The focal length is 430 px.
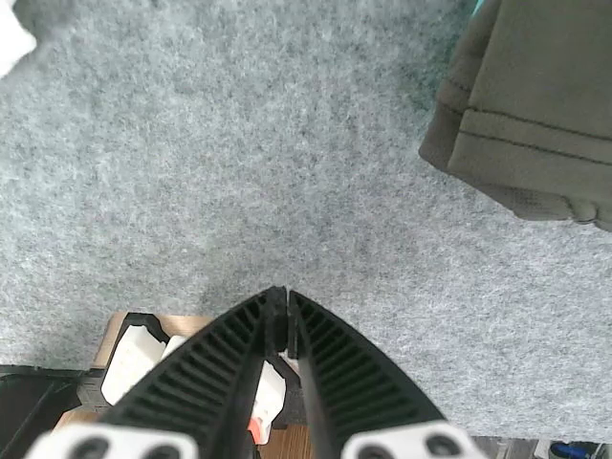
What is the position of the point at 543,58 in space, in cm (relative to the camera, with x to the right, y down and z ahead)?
(6.2, -4.6, 11.7)

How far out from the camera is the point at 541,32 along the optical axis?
0.379 ft

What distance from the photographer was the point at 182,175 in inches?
7.70

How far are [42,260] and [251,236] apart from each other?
11.7cm

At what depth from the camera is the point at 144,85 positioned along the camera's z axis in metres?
0.176

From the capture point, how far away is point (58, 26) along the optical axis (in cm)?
16.6

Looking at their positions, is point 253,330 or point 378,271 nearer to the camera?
point 253,330

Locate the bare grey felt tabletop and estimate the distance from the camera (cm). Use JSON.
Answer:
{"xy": [240, 163], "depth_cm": 19.0}

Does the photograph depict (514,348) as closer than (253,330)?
No

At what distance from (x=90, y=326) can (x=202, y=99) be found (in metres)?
0.159

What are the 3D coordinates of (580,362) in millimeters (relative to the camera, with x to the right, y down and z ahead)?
(143, 72, 233)

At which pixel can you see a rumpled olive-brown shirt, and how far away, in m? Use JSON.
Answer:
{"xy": [535, 105], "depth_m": 0.119}

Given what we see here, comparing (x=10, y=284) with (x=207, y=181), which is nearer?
(x=207, y=181)

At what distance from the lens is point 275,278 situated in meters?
0.221

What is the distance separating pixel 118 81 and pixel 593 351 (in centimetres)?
26.4

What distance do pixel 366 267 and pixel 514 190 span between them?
0.297 ft

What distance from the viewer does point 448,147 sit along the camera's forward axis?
0.136 metres

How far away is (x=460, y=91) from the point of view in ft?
0.427

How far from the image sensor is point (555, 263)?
202 mm
